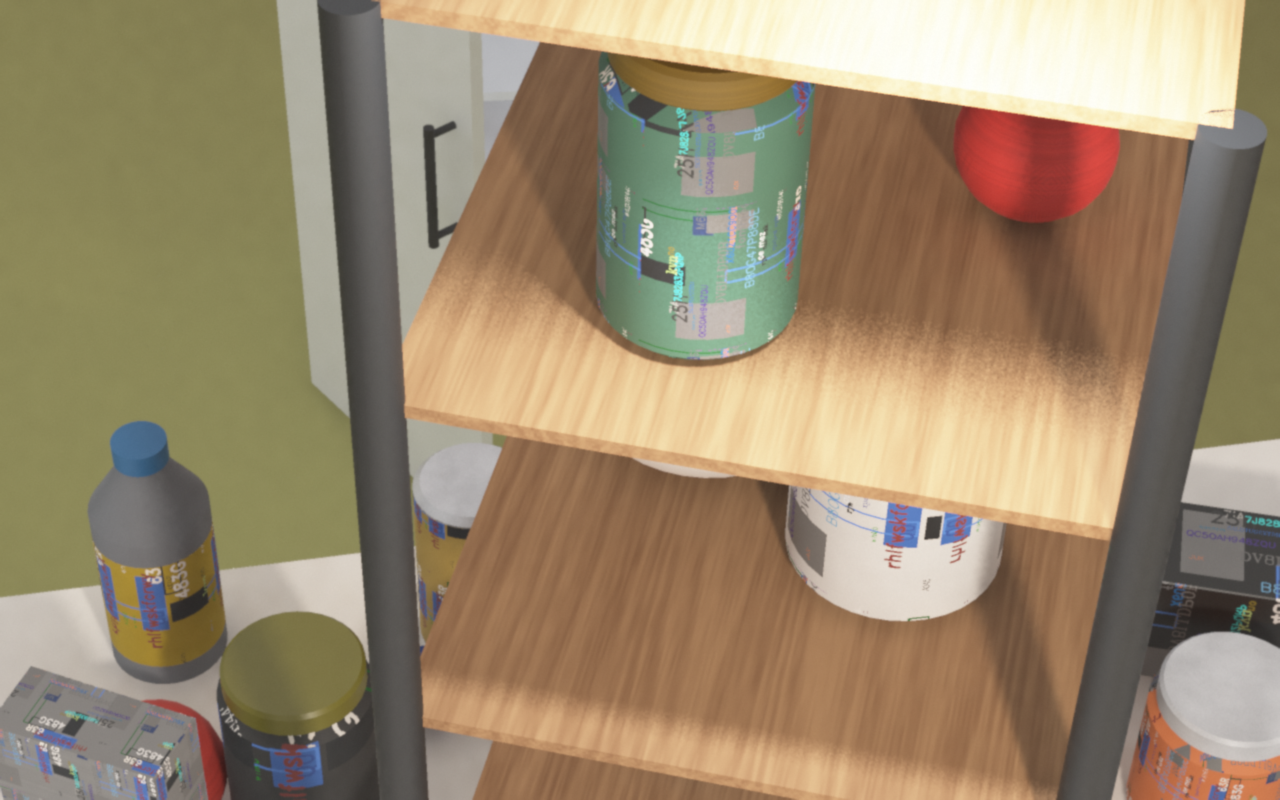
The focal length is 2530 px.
Report the depth value at the bottle at <157, 560>.
[A] 2.34 m
[B] 1.37 m
Answer: [B]
What gripper opening do I need for the bottle at <157, 560>?
[A] 0.06 m
[B] 0.04 m
Answer: [A]
Could you estimate how far the jar at <297, 711> is from the camera?
[A] 2.57 m
[B] 0.61 m
[C] 1.25 m
[D] 0.30 m
Answer: [C]
